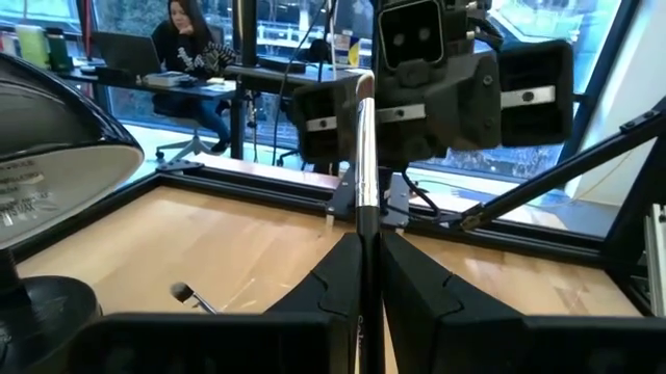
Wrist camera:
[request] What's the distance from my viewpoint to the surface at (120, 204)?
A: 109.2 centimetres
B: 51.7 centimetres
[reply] B
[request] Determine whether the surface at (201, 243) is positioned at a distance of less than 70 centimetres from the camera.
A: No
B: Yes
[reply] B
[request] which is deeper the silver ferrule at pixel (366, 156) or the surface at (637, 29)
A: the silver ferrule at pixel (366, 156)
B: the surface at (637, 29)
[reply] B
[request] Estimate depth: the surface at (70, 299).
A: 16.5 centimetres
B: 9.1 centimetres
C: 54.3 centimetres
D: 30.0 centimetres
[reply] D
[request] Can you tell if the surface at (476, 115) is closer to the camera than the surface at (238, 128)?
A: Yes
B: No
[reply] A
